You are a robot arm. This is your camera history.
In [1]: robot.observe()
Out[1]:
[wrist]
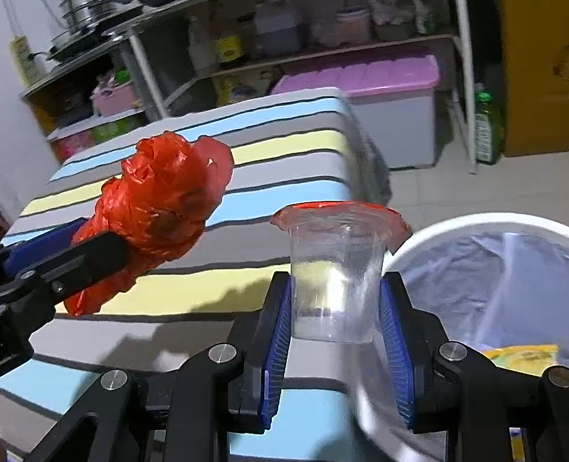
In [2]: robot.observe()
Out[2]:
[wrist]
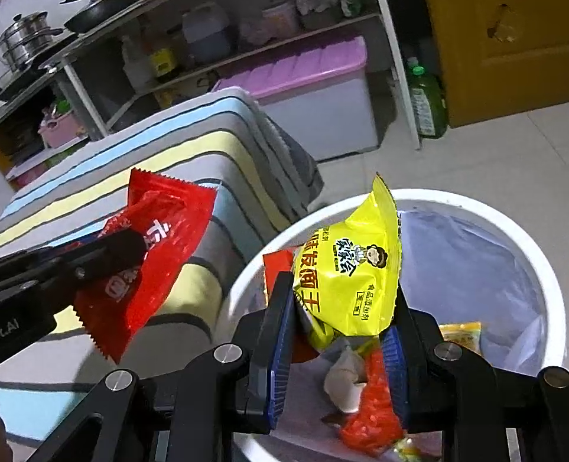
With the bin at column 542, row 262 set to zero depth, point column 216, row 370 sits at -11.6 centimetres.
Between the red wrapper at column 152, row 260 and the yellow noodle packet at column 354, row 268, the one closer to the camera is the yellow noodle packet.
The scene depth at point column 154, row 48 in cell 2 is 119.5 centimetres.
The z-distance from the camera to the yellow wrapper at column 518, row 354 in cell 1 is 28.9 centimetres.
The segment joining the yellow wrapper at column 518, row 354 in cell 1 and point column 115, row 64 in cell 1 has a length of 139.5 centimetres.
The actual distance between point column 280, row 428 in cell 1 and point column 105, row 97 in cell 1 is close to 131.2 centimetres.
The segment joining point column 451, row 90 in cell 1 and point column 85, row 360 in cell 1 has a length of 143.4 centimetres.
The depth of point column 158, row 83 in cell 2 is 128.0 centimetres.
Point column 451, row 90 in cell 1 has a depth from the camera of 124.0 centimetres.
